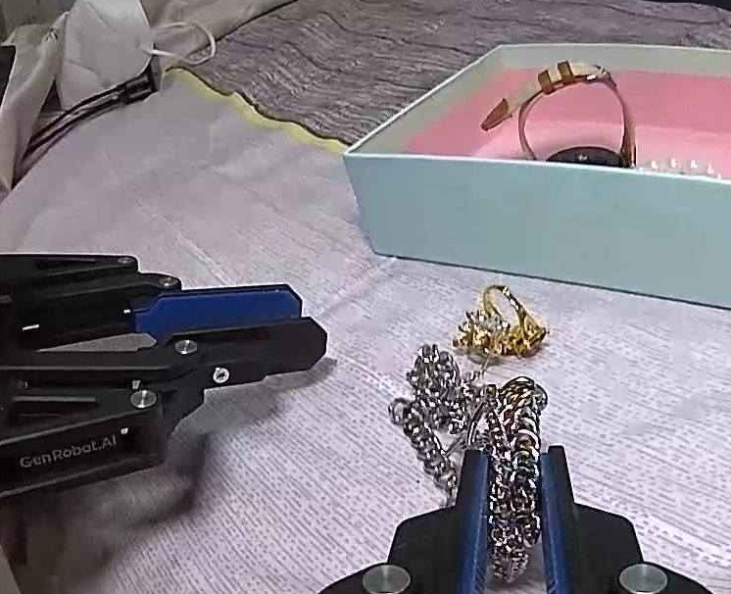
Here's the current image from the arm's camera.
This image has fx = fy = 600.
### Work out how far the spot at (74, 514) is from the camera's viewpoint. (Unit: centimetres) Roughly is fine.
About 19 centimetres.

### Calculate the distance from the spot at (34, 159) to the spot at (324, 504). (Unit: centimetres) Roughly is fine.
About 47 centimetres.

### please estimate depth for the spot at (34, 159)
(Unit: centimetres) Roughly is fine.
About 48 centimetres.

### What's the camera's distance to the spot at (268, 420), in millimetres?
About 200 millimetres.

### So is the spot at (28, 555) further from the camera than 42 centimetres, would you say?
No.

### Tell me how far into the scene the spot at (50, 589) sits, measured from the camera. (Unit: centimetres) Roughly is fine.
About 17 centimetres.

